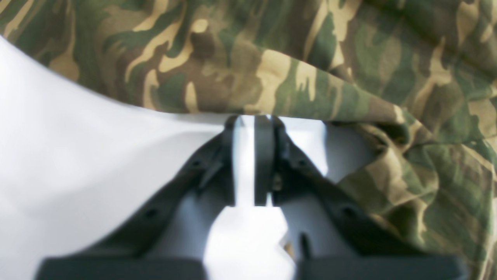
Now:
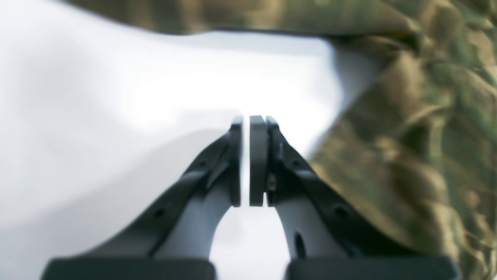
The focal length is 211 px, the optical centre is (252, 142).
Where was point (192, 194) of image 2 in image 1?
on the gripper
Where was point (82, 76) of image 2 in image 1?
[72, 153]
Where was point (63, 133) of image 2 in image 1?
[54, 208]
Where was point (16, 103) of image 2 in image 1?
[12, 180]
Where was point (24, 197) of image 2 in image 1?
[18, 269]
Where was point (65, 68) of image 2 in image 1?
[57, 146]
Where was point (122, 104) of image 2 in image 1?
[109, 180]
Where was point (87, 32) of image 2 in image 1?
[77, 111]
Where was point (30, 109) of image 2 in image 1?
[24, 186]
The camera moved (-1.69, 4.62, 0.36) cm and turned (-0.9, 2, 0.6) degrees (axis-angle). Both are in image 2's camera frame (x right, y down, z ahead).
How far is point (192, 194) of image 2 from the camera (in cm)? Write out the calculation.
In image 1: it moves with the camera, so can't triangulate
Depth by eye ≈ 6.8 cm
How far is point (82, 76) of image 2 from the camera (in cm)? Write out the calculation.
In image 1: (72, 153)
Lens distortion: small
Without the rotation = (72, 153) rotated by (0.9, -2, -0.6) degrees = (59, 152)
Shift in y = 152 − 76 = 76 px
Pixels from centre = 152 − 142 = 10 px
Depth = (focal length × move down − pixels from centre × move ahead) ÷ shift = (211 × 4.62 − 10 × 0.36) ÷ 76 = (974.82 − 3.6) ÷ 76 = 971.22 ÷ 76 = 12.8 cm
